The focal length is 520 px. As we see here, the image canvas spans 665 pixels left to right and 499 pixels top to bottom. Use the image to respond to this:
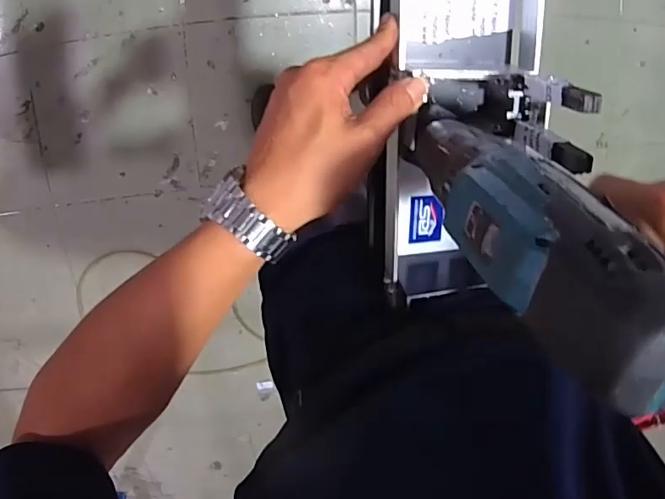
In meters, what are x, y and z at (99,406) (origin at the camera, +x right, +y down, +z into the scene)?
(-0.140, 0.096, 0.281)

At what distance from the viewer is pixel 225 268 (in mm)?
288

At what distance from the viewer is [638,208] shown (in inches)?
7.82

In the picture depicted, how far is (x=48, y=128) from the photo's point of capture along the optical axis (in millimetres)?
1099

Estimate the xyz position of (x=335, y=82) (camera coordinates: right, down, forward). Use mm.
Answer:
(1, -95, 285)

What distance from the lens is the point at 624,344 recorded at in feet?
0.440

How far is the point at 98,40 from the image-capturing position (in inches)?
40.68

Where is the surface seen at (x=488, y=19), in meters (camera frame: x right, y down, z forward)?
(0.118, -0.175, 0.356)

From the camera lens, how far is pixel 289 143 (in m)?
0.284

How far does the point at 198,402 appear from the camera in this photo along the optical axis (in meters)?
1.606

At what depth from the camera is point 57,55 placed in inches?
40.26

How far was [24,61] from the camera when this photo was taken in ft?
3.290
